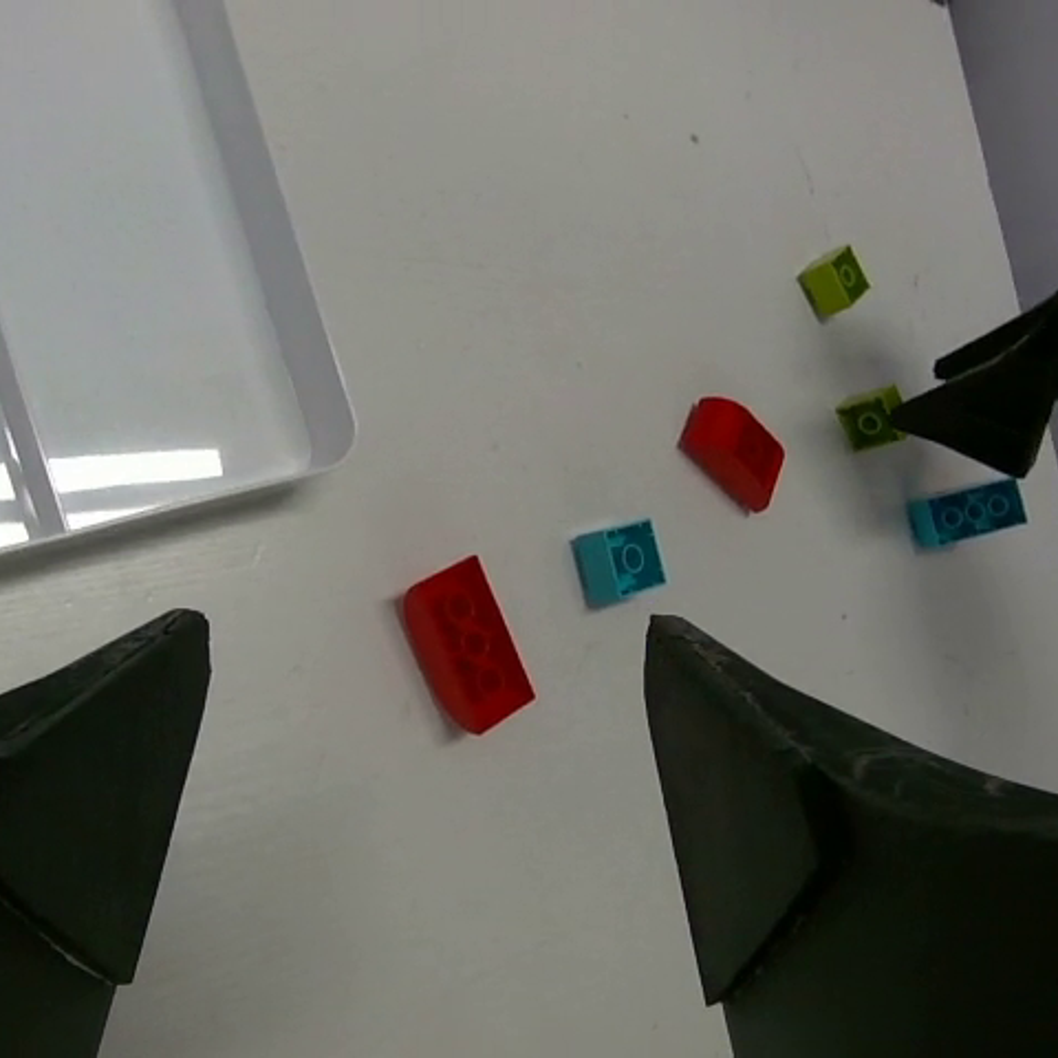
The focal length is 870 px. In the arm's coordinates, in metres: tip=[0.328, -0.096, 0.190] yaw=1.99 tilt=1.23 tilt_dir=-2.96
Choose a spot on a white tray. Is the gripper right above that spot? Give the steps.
White tray: at (285, 331)
Spot straight below the gripper: (153, 701)
Gap right in the image ≈ 0.033 m
Gap up in the image ≈ 0.140 m
Image right, in the arm's axes = (cos(yaw), sin(yaw)) = (cos(1.99), sin(1.99)) = (-0.407, 0.913)
Image up, in the arm's axes = (-sin(yaw), cos(yaw)) = (-0.913, -0.407)
Move = gap right · image right + gap up · image up = 0.033 · (-0.407, 0.913) + 0.140 · (-0.913, -0.407) = (-0.141, -0.027) m
Goal = tip + move = (0.328, -0.096) + (-0.141, -0.027) = (0.187, -0.123) m
Length of the move = √((-0.141)² + (-0.027)²) = 0.144 m
Lined up (within 0.02 m)? 0.144 ≥ 0.02, so no
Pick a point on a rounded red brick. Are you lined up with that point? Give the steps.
Rounded red brick: at (732, 452)
Spot straight below the gripper: (153, 701)
Gap right in the image ≈ 0.271 m
Gap up in the image ≈ 0.137 m
Image right, in the arm's axes = (cos(yaw), sin(yaw)) = (cos(1.99), sin(1.99)) = (-0.407, 0.913)
Image up, in the arm's axes = (-sin(yaw), cos(yaw)) = (-0.913, -0.407)
Move = gap right · image right + gap up · image up = 0.271 · (-0.407, 0.913) + 0.137 · (-0.913, -0.407) = (-0.235, 0.192) m
Goal = tip + move = (0.328, -0.096) + (-0.235, 0.192) = (0.093, 0.096) m
Length of the move = √((-0.235)² + 0.192²) = 0.303 m
Lined up (within 0.02 m)? 0.303 ≥ 0.02, so no
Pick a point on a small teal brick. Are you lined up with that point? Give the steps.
Small teal brick: at (618, 560)
Spot straight below the gripper: (153, 701)
Gap right in the image ≈ 0.195 m
Gap up in the image ≈ 0.071 m
Image right, in the arm's axes = (cos(yaw), sin(yaw)) = (cos(1.99), sin(1.99)) = (-0.407, 0.913)
Image up, in the arm's axes = (-sin(yaw), cos(yaw)) = (-0.913, -0.407)
Move = gap right · image right + gap up · image up = 0.195 · (-0.407, 0.913) + 0.071 · (-0.913, -0.407) = (-0.144, 0.149) m
Goal = tip + move = (0.328, -0.096) + (-0.144, 0.149) = (0.184, 0.053) m
Length of the move = √((-0.144)² + 0.149²) = 0.207 m
Lined up (within 0.02 m)? 0.207 ≥ 0.02, so no
